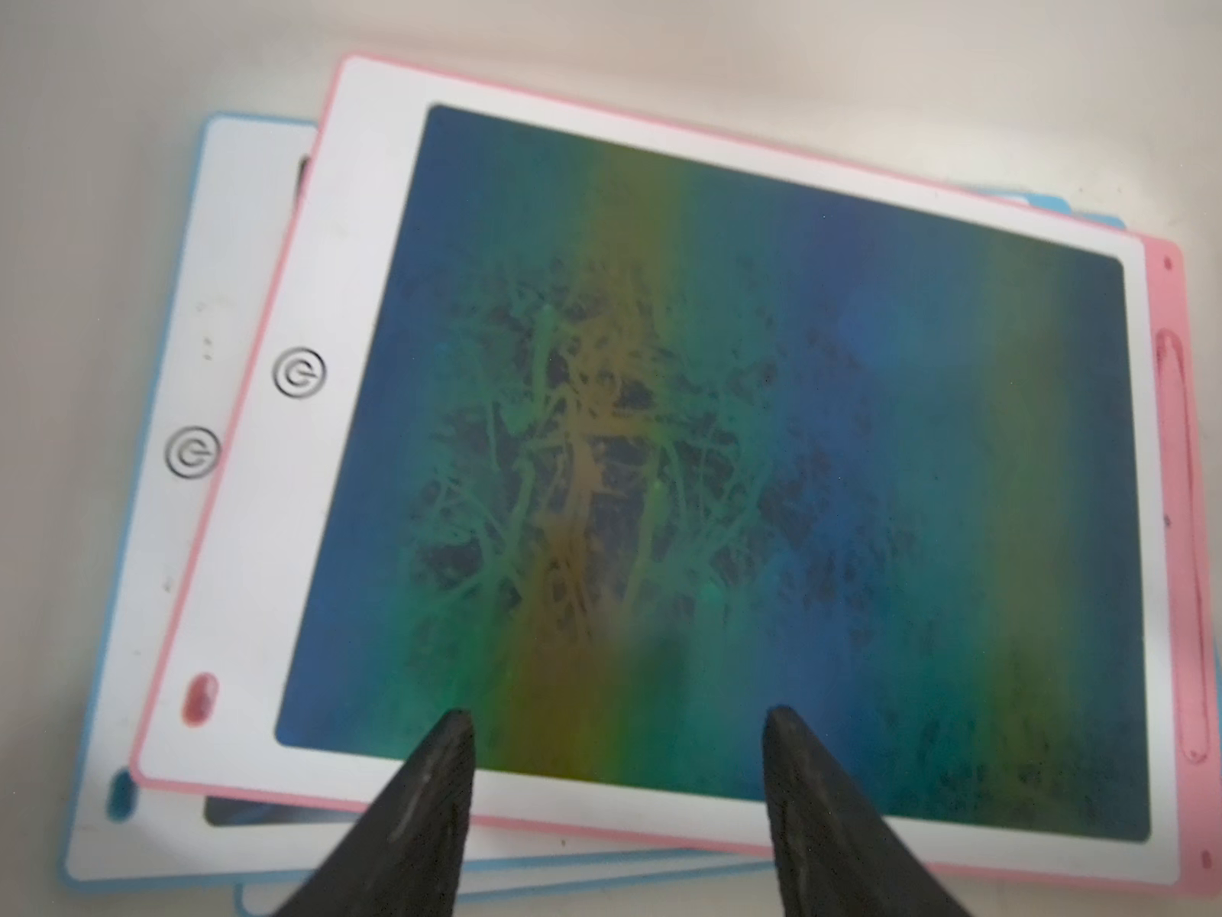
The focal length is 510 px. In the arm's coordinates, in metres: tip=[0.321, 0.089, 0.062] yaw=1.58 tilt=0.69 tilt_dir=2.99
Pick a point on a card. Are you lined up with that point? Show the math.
Card: at (677, 463)
Going straight down, the gripper lands at: (605, 693)
Error right in the picture ≈ 0.019 m
Error up in the picture ≈ 0.055 m
Picture right, in the arm's axes = (cos(yaw), sin(yaw)) = (cos(1.58), sin(1.58)) = (-0.009, 1.000)
Picture up, in the arm's axes = (-sin(yaw), cos(yaw)) = (-1.000, -0.009)
Move = error right * picture right + error up * picture up = 0.019 * (-0.009, 1.000) + 0.055 * (-1.000, -0.009) = (-0.055, 0.019) m
New position = tip + move = (0.321, 0.089) + (-0.055, 0.019) = (0.266, 0.108) m
Length of the move = sqrt((-0.055)^2 + 0.019^2) = 0.058 m
Lined up (within 0.02 m)? 0.058 >= 0.02, so no
